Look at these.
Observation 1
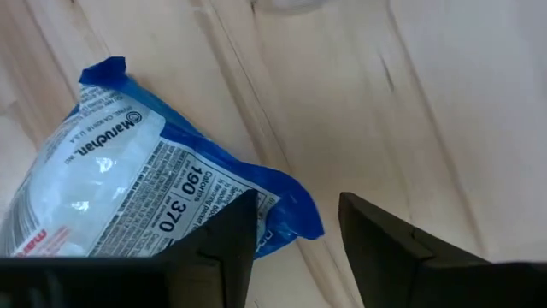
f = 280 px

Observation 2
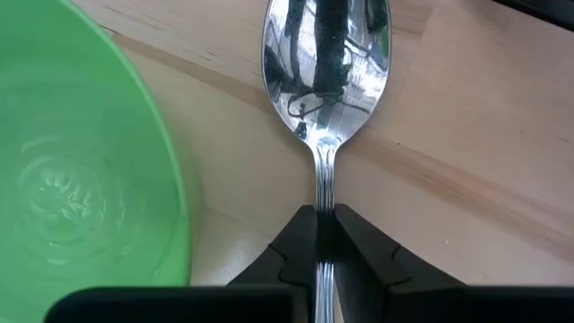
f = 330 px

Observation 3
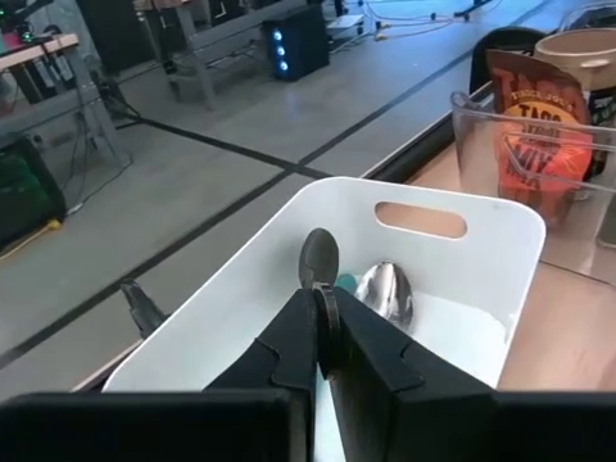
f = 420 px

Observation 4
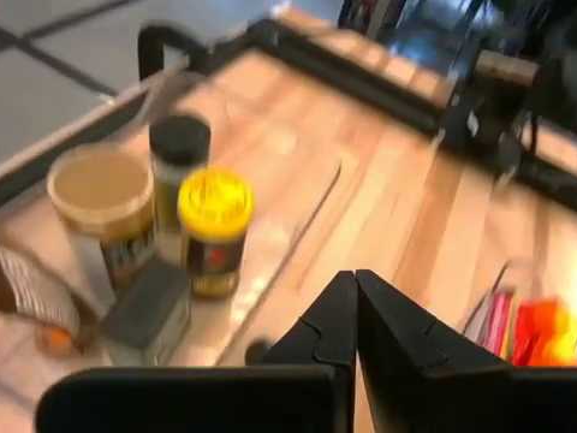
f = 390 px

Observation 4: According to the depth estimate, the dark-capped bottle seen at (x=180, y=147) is 11 in from the camera.
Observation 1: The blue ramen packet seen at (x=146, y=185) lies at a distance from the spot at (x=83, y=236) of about 1 in.
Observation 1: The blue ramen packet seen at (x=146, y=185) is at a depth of 4 in.
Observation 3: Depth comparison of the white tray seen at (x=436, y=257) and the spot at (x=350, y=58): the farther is the spot at (x=350, y=58).
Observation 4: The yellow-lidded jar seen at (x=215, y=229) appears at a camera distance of 10 in.
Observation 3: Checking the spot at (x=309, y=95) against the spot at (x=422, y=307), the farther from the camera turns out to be the spot at (x=309, y=95).
